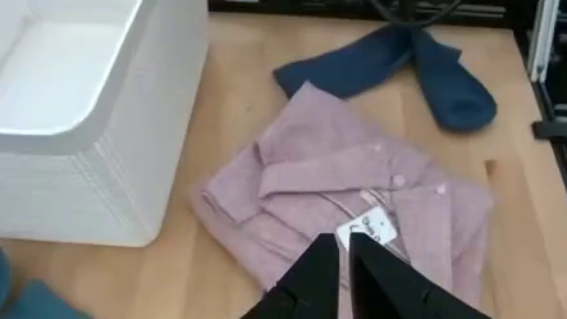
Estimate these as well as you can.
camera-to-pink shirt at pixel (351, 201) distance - 405 millimeters.
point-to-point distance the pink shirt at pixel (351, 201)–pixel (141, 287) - 224 millimeters.
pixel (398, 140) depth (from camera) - 464 millimeters.
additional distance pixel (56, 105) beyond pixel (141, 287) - 122 millimeters.
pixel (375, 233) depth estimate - 389 millimeters.
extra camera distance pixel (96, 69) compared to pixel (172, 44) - 160 millimeters.
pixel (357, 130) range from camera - 466 millimeters.
